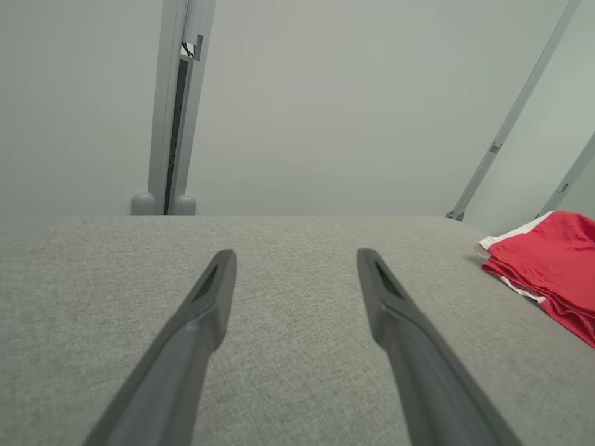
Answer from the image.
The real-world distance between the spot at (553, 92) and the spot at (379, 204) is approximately 75.6 centimeters.
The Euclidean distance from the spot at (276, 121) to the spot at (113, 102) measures 27.3 centimeters.
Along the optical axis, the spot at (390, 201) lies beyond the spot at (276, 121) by 32.8 centimeters.
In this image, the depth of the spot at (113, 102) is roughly 44.9 centimeters.
